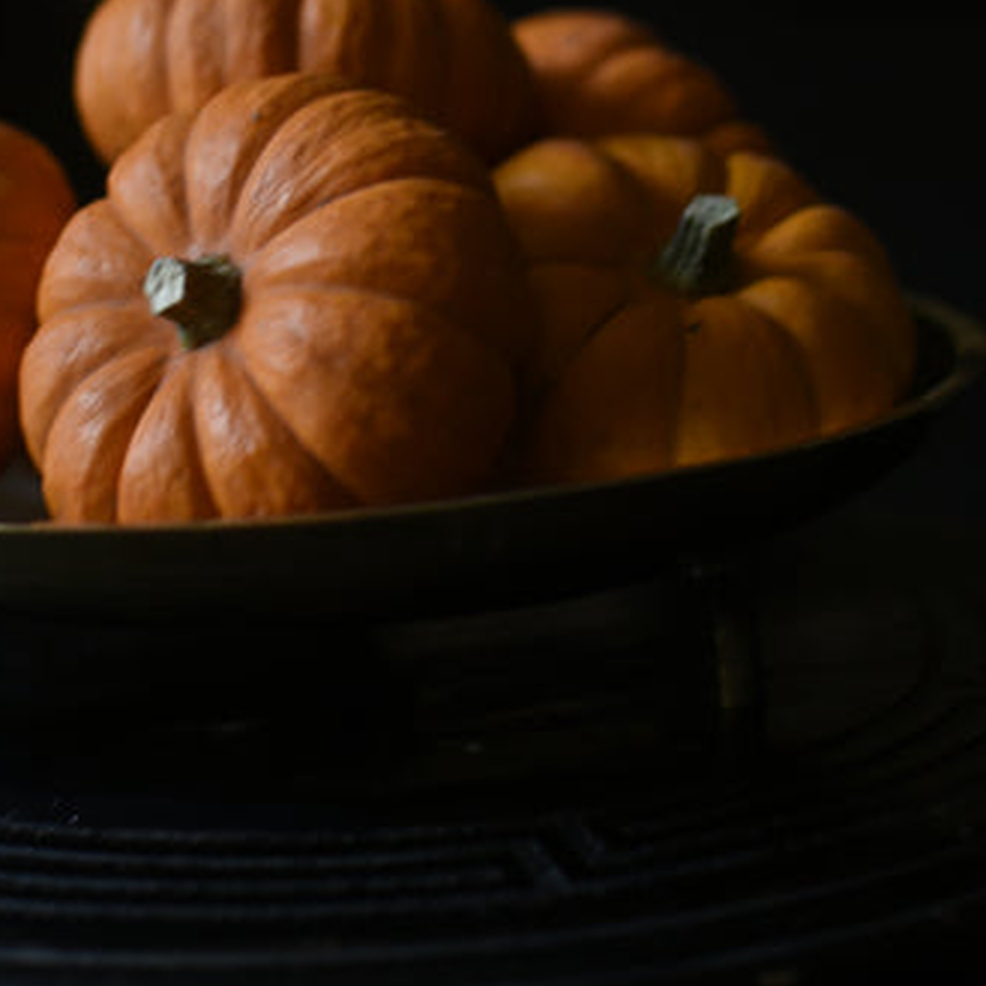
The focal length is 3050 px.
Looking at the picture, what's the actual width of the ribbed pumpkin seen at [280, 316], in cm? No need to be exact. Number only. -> 8
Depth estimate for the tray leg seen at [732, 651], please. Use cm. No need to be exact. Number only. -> 57
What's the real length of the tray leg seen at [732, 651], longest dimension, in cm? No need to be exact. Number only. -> 4
